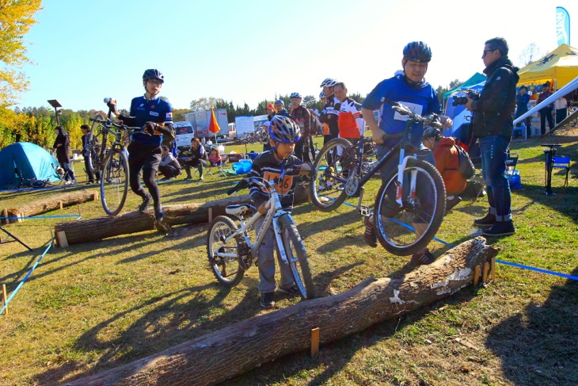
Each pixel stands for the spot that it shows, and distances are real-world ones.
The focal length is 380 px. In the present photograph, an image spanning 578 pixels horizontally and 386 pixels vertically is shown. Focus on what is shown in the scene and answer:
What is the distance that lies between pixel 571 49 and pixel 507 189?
58.6 feet

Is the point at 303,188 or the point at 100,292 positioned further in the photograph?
the point at 303,188

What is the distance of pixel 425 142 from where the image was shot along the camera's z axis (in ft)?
16.8

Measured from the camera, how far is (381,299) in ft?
11.3

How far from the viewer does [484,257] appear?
409 cm

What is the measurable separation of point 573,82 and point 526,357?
446cm

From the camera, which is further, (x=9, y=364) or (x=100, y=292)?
(x=100, y=292)

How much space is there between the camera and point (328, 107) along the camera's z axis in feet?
30.7

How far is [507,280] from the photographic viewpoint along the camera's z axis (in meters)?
4.09

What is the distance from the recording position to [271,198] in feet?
12.3

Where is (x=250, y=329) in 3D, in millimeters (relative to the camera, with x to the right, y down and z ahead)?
(-301, 1068, 2961)

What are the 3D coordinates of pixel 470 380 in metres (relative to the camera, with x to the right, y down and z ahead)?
(1.32, 1.36, 2.74)

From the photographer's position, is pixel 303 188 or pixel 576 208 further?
pixel 303 188

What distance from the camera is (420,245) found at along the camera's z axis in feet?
11.5

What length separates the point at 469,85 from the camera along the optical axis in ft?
53.3

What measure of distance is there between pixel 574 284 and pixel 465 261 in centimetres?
108

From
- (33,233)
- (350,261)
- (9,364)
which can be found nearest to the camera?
(9,364)

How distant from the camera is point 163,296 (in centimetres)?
451

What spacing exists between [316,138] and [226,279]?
30.5 m

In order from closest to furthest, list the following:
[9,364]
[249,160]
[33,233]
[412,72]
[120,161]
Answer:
1. [9,364]
2. [412,72]
3. [120,161]
4. [33,233]
5. [249,160]

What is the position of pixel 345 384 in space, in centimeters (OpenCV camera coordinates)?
(42, 141, 278)

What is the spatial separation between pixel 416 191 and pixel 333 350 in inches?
67.8

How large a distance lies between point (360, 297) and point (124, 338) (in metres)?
2.29
